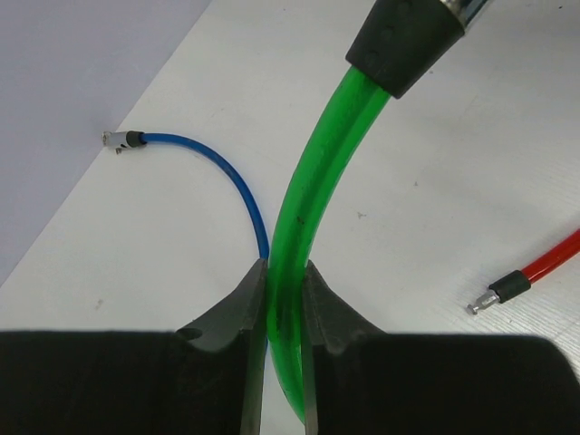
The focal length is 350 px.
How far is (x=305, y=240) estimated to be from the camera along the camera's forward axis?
106 millimetres

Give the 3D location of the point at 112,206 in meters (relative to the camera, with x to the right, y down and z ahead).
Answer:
(-0.263, -0.024, 0.512)

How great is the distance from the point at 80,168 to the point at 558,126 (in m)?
0.625

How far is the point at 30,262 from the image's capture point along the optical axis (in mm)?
550

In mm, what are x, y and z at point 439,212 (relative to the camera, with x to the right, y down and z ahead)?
(135, -9, 324)

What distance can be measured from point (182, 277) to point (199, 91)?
27.5 centimetres

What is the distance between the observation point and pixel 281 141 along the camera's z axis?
424 millimetres

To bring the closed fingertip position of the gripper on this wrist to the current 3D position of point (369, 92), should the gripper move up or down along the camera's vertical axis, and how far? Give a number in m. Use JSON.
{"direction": "up", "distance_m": 0.048}

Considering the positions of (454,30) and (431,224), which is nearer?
(454,30)

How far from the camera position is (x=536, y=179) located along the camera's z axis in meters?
0.299

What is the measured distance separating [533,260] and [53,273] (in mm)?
603

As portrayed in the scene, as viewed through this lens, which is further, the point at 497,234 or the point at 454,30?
the point at 497,234

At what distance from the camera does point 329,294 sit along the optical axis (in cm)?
10.3

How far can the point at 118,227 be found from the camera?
1.618 feet

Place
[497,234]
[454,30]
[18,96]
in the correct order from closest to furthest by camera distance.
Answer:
[454,30] < [497,234] < [18,96]

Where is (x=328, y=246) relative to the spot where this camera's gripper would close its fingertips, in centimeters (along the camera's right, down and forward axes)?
(4.0, 0.5, 20.8)

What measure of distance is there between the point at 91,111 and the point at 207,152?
220 millimetres

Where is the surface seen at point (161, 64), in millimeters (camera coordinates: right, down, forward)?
(-213, -256, 567)

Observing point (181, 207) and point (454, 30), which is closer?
point (454, 30)

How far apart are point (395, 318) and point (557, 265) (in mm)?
132

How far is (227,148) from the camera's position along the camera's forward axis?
456mm

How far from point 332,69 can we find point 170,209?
0.271 m

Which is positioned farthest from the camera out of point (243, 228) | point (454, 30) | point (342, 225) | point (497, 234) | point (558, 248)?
point (243, 228)

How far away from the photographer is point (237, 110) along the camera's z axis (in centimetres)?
47.0

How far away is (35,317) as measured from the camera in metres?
0.505

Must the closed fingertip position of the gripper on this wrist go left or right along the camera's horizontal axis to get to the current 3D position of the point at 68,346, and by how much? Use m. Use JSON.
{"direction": "left", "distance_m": 0.018}

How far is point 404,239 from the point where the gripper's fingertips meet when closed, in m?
0.210
